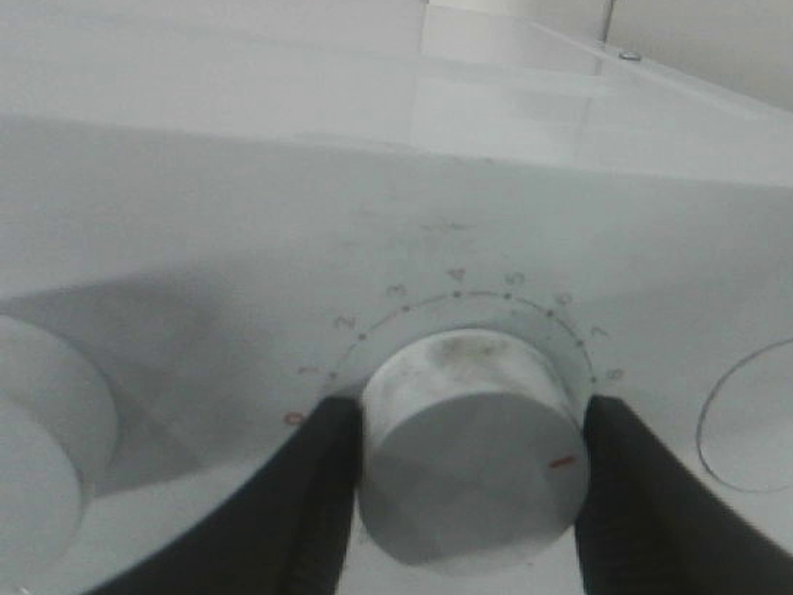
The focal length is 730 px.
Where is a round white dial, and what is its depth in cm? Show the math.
Location: (467, 463)
Endpoints: (473, 329), (473, 572)
Size in the image = 572 − 329 = 243 px
True size ≈ 3.8 cm
Depth = focal length × true size ÷ size in the image = 730 × 3.8 ÷ 243 = 11.4 cm
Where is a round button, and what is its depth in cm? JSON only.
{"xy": [786, 413], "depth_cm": 13.2}
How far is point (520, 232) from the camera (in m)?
0.108
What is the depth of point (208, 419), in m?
0.115
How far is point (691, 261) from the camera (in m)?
0.115
